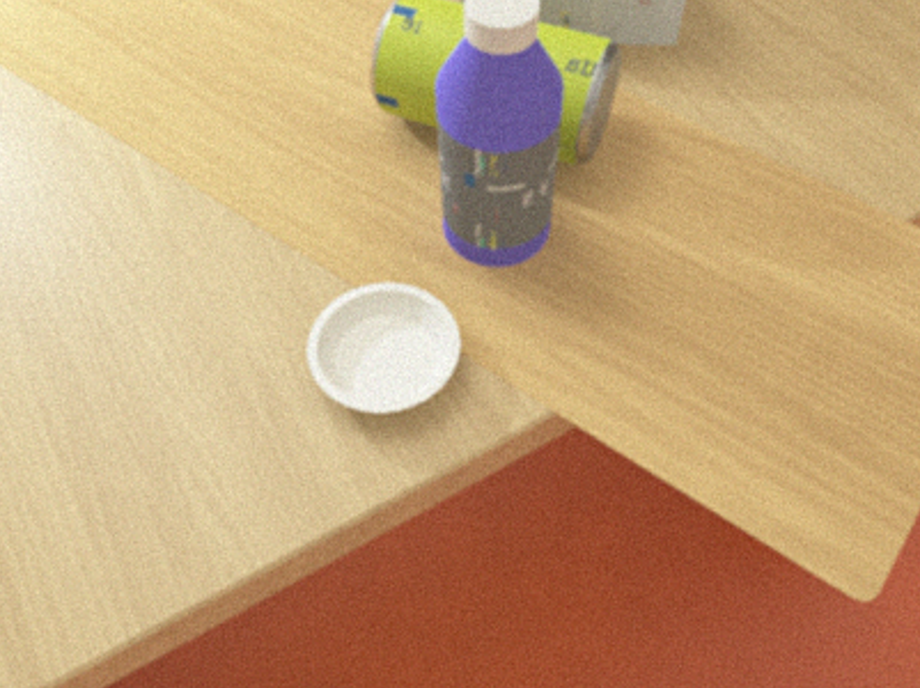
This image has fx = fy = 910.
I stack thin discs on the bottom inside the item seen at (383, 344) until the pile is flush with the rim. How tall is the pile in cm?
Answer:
1.1 centimetres.
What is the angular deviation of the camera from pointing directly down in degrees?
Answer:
33 degrees.
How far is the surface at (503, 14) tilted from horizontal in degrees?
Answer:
1 degree.
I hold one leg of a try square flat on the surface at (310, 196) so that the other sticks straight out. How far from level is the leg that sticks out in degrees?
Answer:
90 degrees.
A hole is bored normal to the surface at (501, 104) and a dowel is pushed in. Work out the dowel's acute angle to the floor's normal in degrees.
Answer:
61 degrees.
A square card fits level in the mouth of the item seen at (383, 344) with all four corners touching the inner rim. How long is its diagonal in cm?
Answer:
6.2 centimetres.
